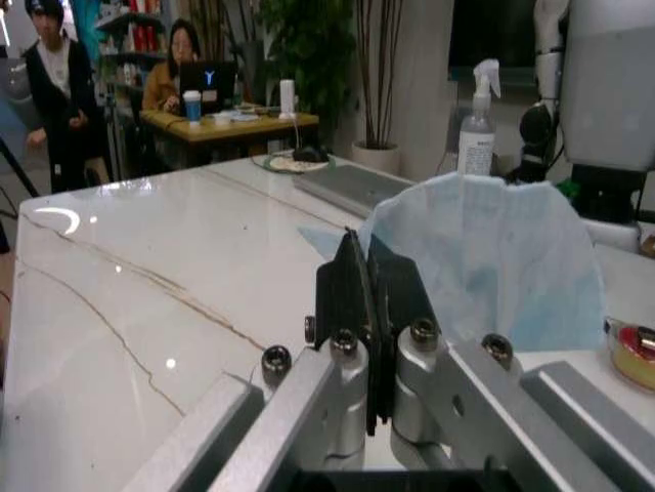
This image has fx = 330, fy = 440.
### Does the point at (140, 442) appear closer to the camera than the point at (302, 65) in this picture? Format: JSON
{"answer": true}

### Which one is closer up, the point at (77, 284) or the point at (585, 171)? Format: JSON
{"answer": "point at (77, 284)"}

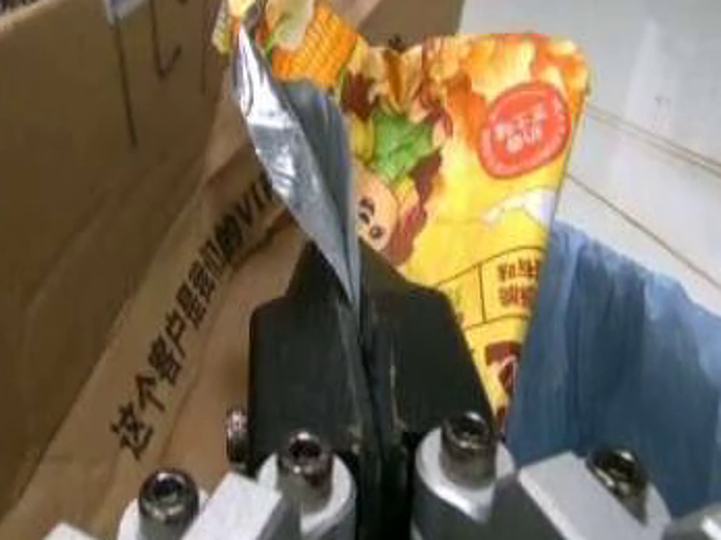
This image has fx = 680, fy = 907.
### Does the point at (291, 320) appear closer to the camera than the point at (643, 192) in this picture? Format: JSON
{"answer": true}

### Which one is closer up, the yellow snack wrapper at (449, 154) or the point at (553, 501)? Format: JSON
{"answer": "point at (553, 501)"}

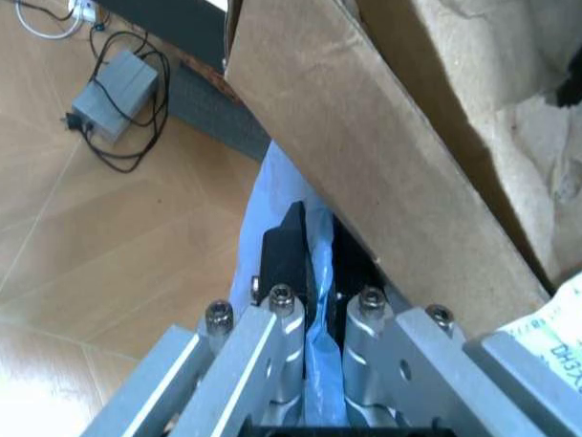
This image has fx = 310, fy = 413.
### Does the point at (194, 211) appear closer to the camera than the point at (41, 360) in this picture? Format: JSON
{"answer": false}

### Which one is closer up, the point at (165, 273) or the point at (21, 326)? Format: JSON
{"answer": "point at (21, 326)"}

